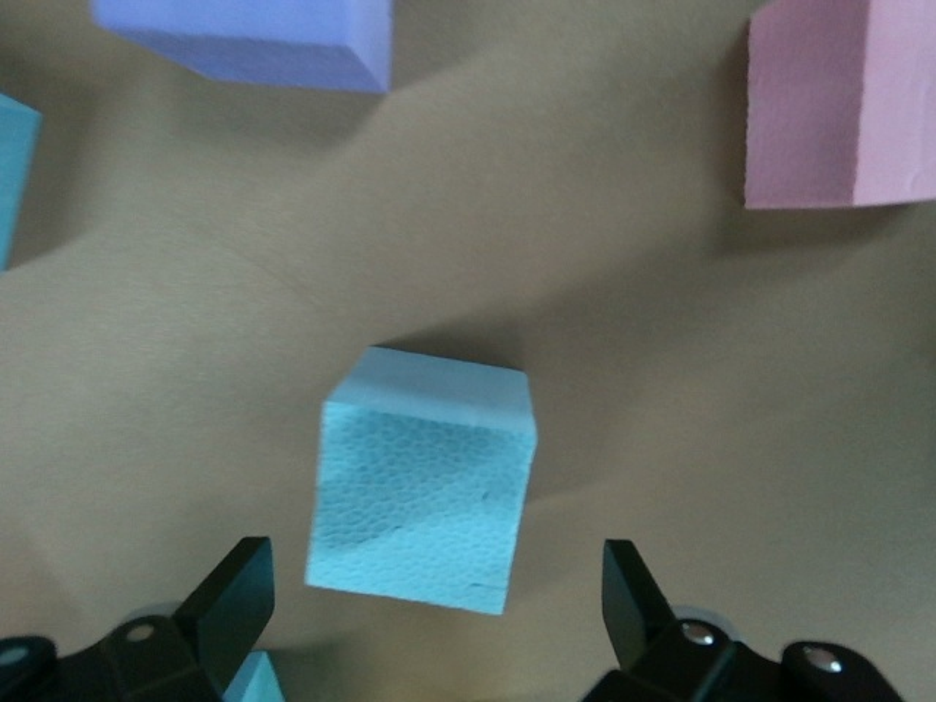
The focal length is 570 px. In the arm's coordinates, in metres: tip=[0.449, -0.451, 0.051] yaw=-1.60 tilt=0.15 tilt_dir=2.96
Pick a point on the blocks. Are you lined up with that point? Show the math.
Blocks: at (423, 490)
Spot straight below the gripper: (437, 571)
Offset right in the picture ≈ -0.003 m
Offset up in the picture ≈ 0.026 m
Picture right, in the arm's axes = (cos(yaw), sin(yaw)) = (cos(-1.60), sin(-1.60)) = (-0.029, -1.000)
Picture up, in the arm's axes = (-sin(yaw), cos(yaw)) = (1.000, -0.029)
Move = offset right × picture right + offset up × picture up = -0.003 × (-0.029, -1.000) + 0.026 × (1.000, -0.029) = (0.026, 0.002) m
Target = tip + move = (0.449, -0.451) + (0.026, 0.002) = (0.475, -0.449) m
Length of the move = √(0.026² + 0.002²) = 0.026 m
Lined up (within 0.02 m)? 0.026 ≥ 0.02, so no
